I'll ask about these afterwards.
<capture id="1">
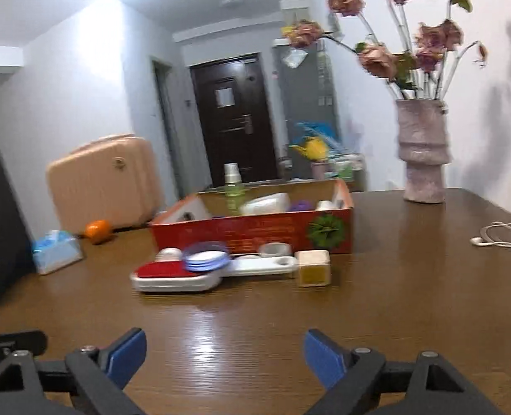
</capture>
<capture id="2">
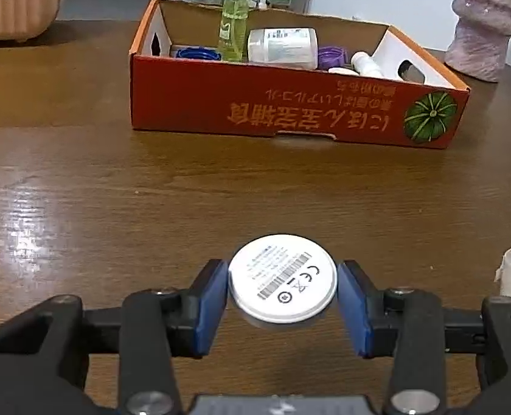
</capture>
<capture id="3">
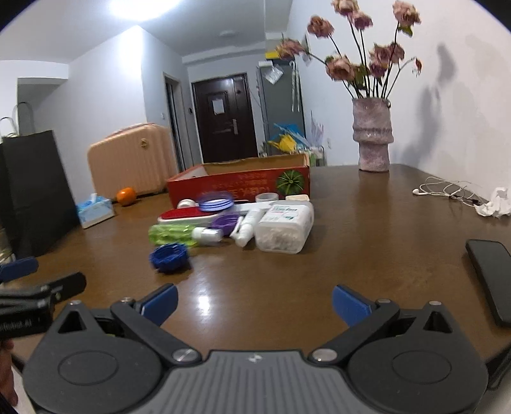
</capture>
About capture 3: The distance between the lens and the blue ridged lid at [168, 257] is 0.30 metres.
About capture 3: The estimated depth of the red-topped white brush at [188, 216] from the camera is 0.41 metres.
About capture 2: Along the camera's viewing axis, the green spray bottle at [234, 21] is 0.52 metres out.
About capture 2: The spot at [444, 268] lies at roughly 0.31 metres from the camera.
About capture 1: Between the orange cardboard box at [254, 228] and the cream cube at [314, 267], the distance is 0.13 metres.
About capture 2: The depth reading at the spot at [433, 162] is 0.43 metres.
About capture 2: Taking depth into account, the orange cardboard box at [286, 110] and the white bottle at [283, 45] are 0.15 metres apart.
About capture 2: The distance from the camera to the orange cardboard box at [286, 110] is 0.40 metres.
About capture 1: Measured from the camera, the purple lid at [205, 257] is 0.42 metres away.
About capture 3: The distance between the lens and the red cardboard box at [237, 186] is 0.49 metres.
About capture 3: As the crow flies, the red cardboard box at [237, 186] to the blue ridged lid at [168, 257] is 0.24 metres.
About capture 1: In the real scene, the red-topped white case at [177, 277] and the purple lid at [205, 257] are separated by 0.05 metres, point to point.
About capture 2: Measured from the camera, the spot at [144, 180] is 0.34 metres away.
